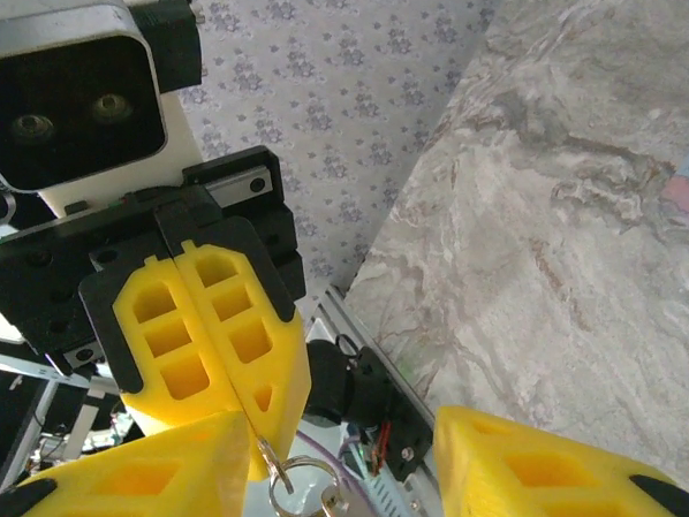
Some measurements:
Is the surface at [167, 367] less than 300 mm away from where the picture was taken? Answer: Yes.
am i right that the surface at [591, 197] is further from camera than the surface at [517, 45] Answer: No.
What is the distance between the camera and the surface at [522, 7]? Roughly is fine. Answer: 648 mm.
